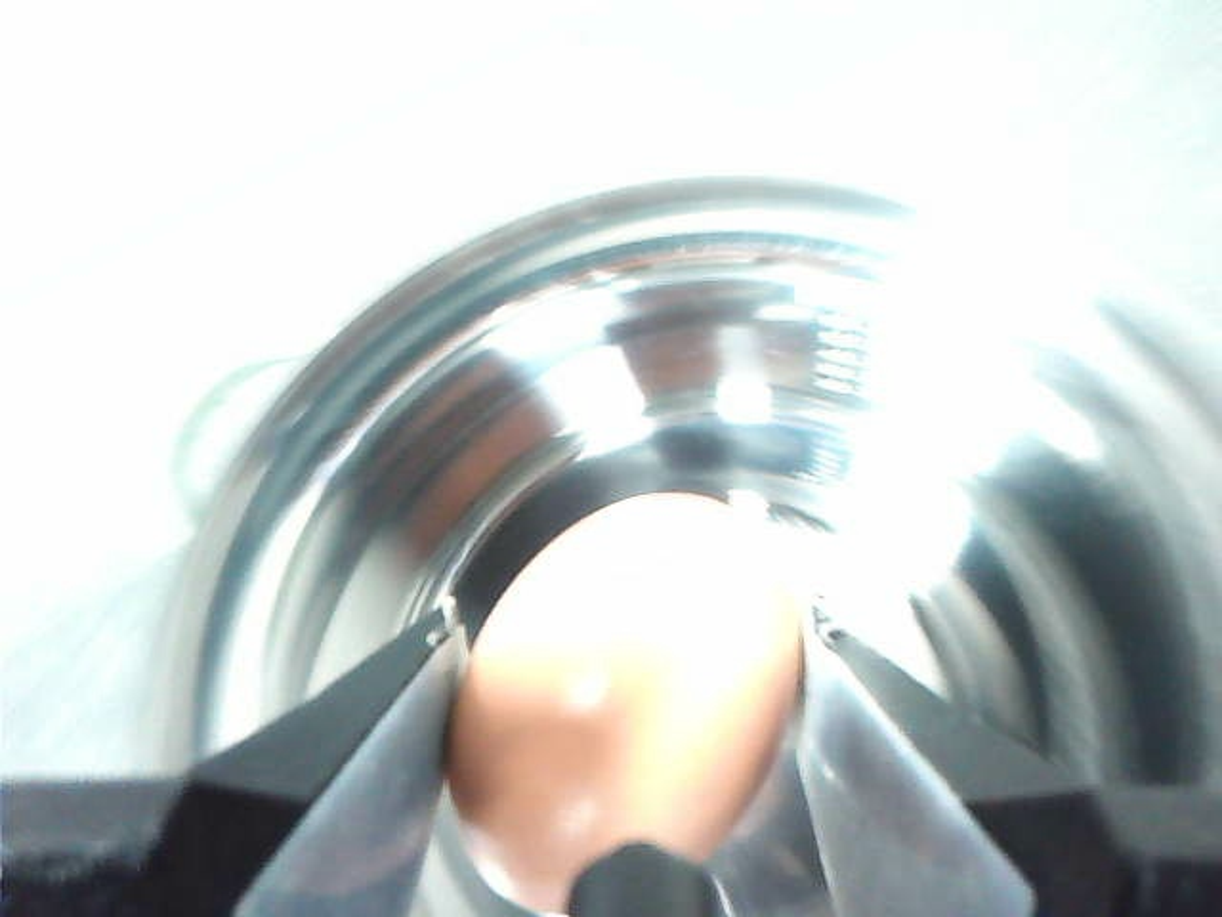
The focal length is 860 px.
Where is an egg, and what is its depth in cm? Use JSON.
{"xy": [631, 669], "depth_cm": 10.3}
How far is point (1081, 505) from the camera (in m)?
0.20
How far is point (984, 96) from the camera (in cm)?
36.3
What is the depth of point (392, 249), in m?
0.39
